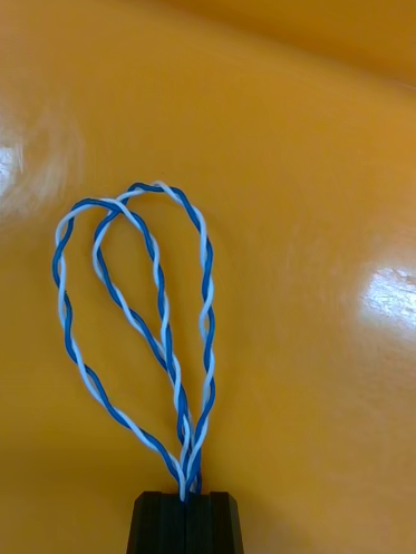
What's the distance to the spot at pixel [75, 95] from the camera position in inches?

4 inches

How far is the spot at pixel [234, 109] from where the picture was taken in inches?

4 inches

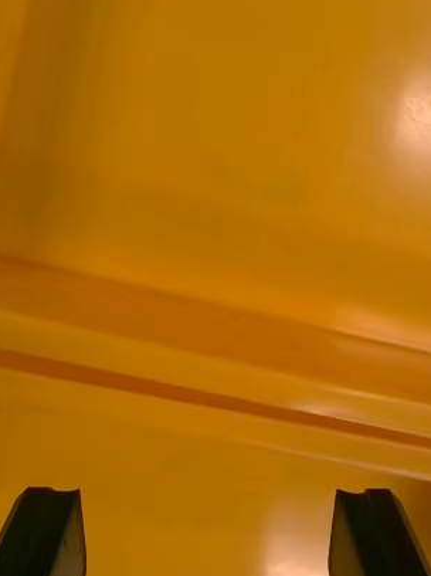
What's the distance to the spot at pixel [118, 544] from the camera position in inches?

13 inches

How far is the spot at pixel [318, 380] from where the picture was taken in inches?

9 inches

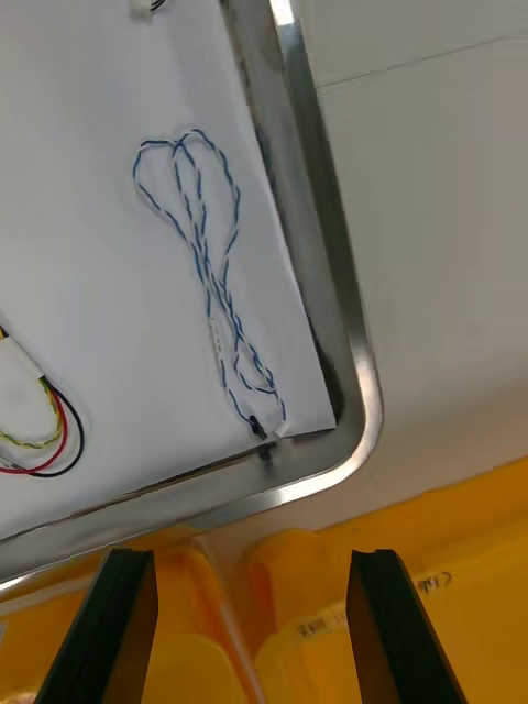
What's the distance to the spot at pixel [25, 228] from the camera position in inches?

8 inches

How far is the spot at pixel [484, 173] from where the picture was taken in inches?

9 inches

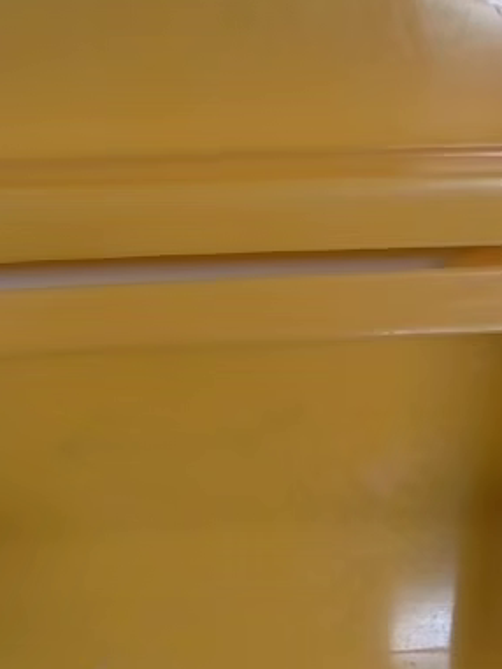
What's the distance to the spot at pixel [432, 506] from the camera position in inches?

10 inches

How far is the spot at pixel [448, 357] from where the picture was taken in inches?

9 inches

